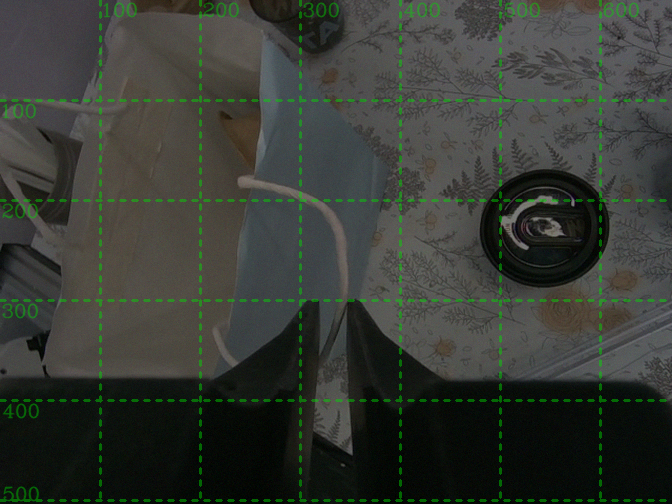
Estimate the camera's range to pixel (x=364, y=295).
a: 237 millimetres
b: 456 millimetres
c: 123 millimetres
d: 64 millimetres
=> b
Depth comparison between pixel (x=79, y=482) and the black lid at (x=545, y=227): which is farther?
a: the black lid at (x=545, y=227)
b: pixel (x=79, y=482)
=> a
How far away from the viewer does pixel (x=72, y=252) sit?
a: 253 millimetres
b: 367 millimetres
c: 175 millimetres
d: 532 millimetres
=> a
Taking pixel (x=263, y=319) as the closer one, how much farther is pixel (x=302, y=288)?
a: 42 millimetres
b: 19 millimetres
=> a
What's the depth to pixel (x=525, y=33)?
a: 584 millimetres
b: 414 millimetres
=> b
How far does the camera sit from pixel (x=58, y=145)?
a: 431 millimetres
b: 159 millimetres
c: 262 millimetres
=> a
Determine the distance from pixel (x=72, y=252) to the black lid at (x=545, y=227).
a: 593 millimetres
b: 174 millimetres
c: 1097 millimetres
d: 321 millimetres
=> d
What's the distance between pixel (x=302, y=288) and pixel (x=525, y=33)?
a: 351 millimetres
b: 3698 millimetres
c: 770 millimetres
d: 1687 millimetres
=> a
